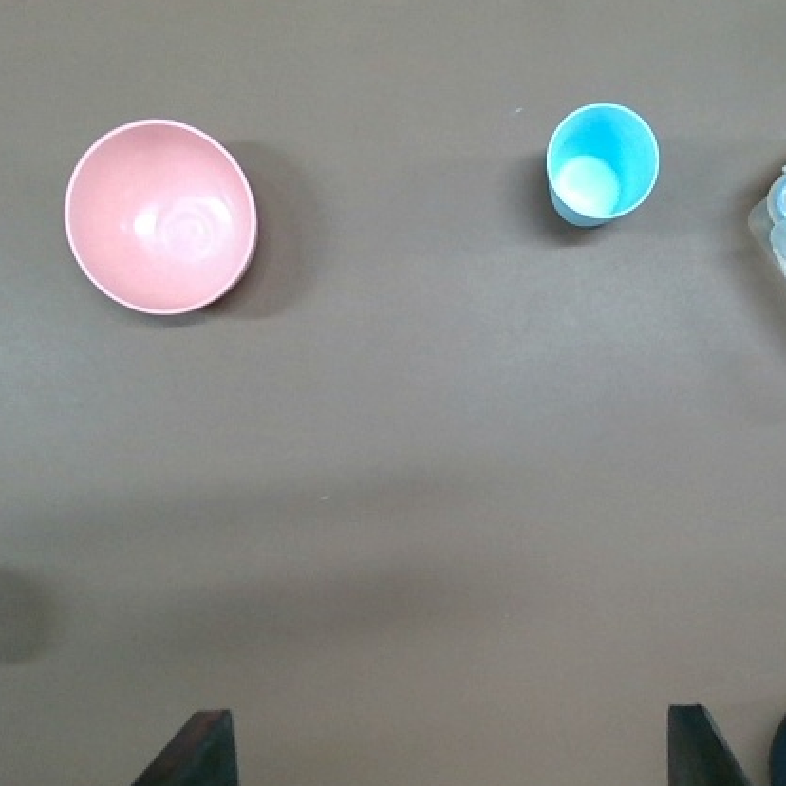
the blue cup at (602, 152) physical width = 0.081 metres
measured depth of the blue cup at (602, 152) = 0.553 metres
